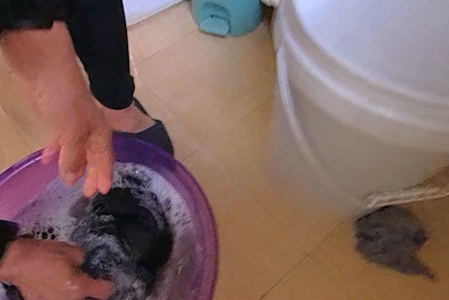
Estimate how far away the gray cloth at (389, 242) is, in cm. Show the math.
Opposite edges: (353, 237), (428, 237)
Actual size ≈ 12.8 cm
Apparent size = 428 - 353 = 75 px
Focal length ≈ 300 px
Distance = focal length * actual size / apparent size = 300 * 12.8 / 75 = 51.2 cm
